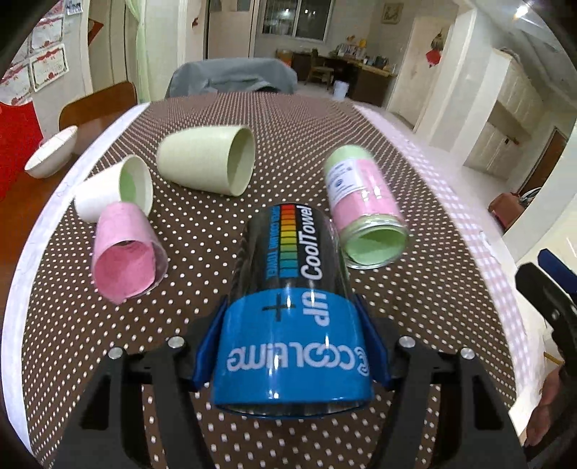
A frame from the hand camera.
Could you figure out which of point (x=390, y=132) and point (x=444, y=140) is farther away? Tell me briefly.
Looks like point (x=444, y=140).

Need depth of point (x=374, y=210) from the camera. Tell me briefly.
It's roughly 17 centimetres from the lens.

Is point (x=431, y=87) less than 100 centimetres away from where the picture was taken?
Nope.

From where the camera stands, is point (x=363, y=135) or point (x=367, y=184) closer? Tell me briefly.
Point (x=367, y=184) is closest.

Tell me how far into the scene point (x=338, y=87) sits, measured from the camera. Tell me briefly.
Point (x=338, y=87) sits about 294 centimetres away.

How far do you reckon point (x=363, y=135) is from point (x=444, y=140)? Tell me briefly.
It comes to 315 centimetres.

